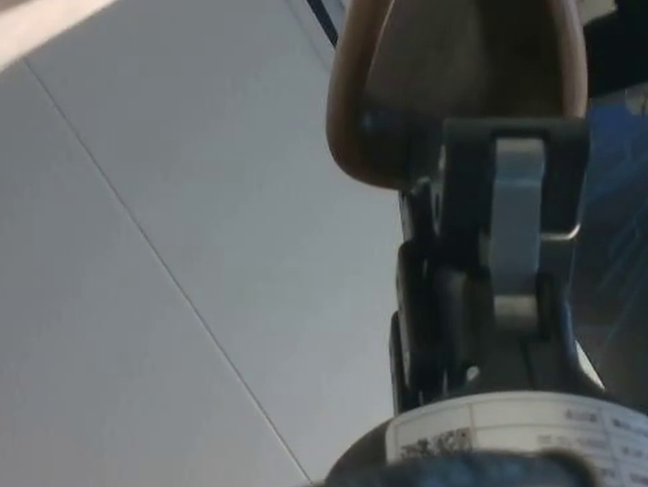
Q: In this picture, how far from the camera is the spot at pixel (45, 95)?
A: Estimated at 1083 millimetres.
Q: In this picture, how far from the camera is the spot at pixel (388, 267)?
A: Estimated at 1203 millimetres.
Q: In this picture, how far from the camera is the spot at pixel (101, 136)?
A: Estimated at 1103 millimetres.
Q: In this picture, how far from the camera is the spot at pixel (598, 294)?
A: Estimated at 2160 millimetres.
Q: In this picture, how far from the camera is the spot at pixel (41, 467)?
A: Estimated at 1080 millimetres.
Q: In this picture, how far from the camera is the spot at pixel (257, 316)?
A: Estimated at 1153 millimetres.
